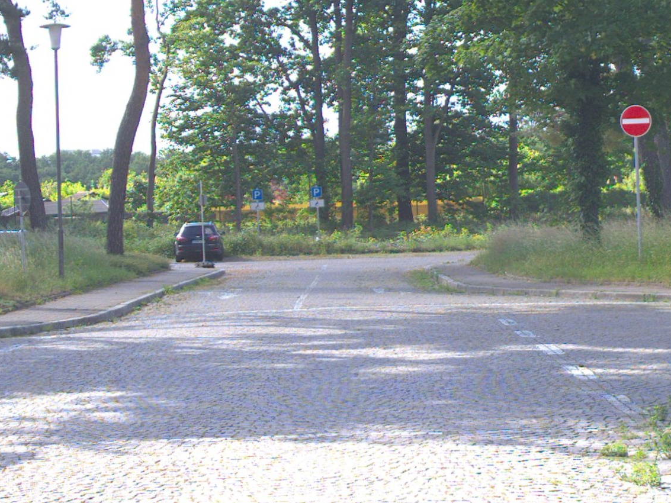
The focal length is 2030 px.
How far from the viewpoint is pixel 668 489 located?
11.1 metres

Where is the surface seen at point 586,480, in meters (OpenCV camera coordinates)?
(1.42, 1.29, 11.47)

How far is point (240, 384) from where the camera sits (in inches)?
708

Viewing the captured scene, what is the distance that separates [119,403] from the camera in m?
16.6

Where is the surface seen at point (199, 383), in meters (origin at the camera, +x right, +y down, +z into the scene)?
(-1.22, 1.18, 18.23)

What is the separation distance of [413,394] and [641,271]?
22.0 m

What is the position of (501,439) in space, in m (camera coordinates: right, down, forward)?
(1.09, 1.22, 13.25)

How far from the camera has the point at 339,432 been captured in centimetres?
1386

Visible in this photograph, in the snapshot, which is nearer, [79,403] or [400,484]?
[400,484]

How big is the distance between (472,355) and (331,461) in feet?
26.7

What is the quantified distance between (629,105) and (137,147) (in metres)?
19.9

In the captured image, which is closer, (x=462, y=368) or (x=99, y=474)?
(x=99, y=474)

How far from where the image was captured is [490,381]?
17.6 m

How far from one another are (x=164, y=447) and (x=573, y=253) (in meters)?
30.5

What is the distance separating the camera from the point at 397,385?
17528 millimetres

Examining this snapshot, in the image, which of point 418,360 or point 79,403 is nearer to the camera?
point 79,403

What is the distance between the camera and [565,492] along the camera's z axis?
10974 mm

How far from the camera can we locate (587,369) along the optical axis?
18787 mm

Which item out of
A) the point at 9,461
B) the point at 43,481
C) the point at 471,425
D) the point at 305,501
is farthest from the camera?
the point at 471,425

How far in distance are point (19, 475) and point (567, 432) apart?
369 centimetres

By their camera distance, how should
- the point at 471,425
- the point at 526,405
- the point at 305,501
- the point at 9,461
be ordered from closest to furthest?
1. the point at 305,501
2. the point at 9,461
3. the point at 471,425
4. the point at 526,405

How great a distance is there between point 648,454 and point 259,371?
7.20 m

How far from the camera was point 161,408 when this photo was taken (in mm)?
15897
